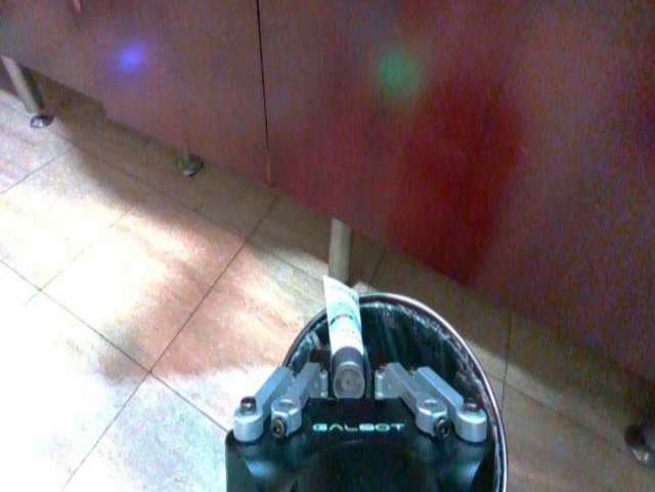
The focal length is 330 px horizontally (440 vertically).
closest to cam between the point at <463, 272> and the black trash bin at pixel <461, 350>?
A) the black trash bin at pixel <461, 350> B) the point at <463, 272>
A
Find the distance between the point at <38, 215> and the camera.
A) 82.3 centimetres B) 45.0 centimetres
A
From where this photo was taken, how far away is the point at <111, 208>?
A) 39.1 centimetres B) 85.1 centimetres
B
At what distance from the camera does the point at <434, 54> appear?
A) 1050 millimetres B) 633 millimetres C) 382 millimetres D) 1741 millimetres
C
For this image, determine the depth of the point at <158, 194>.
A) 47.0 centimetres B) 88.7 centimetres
B
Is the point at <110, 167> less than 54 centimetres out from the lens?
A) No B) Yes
A
